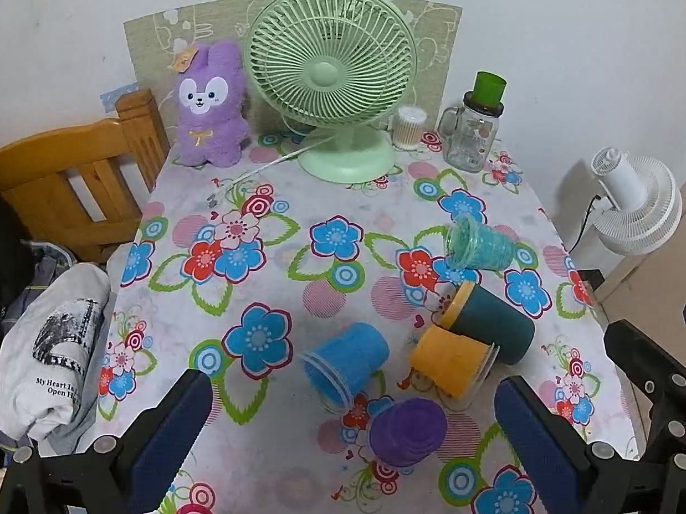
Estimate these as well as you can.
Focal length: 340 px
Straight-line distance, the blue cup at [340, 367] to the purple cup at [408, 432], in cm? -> The blue cup at [340, 367] and the purple cup at [408, 432] are 8.7 centimetres apart.
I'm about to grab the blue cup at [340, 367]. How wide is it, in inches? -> The blue cup at [340, 367] has a width of 2.3 inches.
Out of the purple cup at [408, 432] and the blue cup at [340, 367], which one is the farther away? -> Ranking the purple cup at [408, 432] and the blue cup at [340, 367] by depth, the farther comes out as the blue cup.
